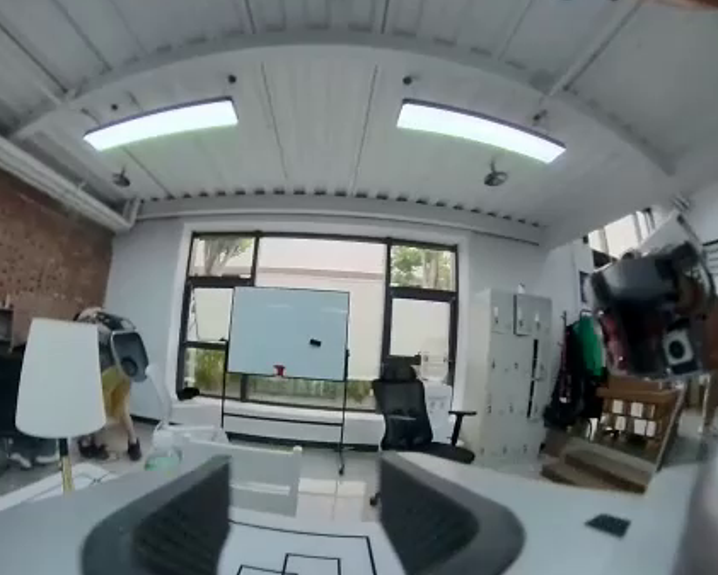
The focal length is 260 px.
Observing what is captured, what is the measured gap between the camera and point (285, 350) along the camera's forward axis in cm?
233.7

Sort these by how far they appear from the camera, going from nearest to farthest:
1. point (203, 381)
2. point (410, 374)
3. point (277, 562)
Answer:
point (277, 562), point (410, 374), point (203, 381)

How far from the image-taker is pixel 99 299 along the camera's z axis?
91.84 inches

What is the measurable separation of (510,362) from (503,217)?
1.888 m

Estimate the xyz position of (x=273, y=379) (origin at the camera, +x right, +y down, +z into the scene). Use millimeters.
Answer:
(-994, 1093, 2801)

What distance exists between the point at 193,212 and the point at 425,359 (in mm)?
3182

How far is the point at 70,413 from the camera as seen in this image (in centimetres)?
20.0

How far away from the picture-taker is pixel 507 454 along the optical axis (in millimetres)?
2307

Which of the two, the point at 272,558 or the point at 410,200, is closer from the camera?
the point at 272,558

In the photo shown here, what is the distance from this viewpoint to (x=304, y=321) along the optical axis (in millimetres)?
2441

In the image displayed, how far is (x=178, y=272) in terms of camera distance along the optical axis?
2.713 m

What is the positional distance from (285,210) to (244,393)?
225.8 centimetres

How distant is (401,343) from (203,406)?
244.2 cm

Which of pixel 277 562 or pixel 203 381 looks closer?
pixel 277 562

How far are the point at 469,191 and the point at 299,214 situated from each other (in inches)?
76.95

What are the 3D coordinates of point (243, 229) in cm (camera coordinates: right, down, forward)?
(-148.2, -80.8, 316.4)

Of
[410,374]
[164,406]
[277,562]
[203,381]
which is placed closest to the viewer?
[277,562]

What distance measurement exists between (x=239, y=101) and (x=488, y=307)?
9.477 feet

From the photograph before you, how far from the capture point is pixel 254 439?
7.760 feet

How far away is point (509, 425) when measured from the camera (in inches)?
93.74

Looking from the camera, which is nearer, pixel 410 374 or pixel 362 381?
pixel 410 374

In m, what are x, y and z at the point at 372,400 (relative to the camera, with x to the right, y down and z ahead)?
(0.208, 1.378, 3.024)

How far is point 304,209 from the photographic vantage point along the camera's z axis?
2.960 m
